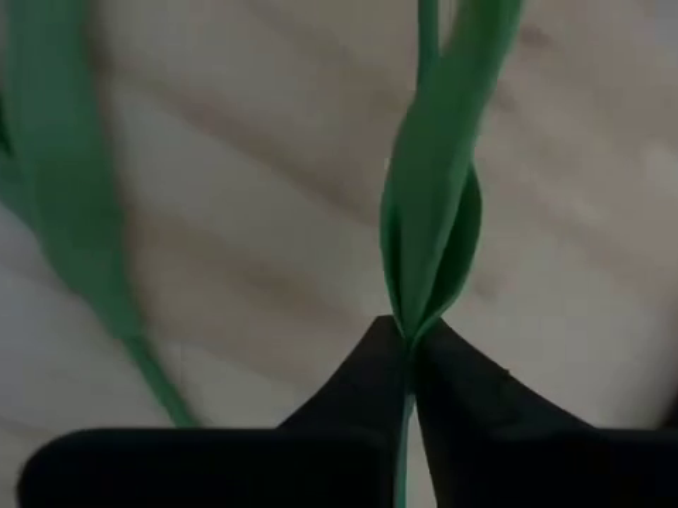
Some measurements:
**Compute the depth of the point at x=663, y=249 in camera coordinates. Report lengths in inches. No need to be exact.**
Approximately 6 inches

**Work out how far the folded leaf at x=427, y=240 is from the point at x=663, y=249. Report lengths in inches. No need to be exact.**
Approximately 4 inches

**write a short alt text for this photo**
a black gripper pinches a folded green leaf-like strip over a pale, streaky surface.

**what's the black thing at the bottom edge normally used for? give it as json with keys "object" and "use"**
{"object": "gripper", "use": "grasping and holding things"}

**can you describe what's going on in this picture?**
a dark gripper at the bottom is pinching a green, leaf-like strip that's folded and narrows where it's held. another similar green piece lies to the left, on a pale surface with brownish streaks that looks like wood. the image is dim and a bit blurry.

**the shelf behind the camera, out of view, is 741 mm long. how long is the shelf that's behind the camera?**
741 mm

**What depth does the camera see the folded leaf at x=427, y=240 at (inches)? No need to be exact.**
Approximately 4 inches

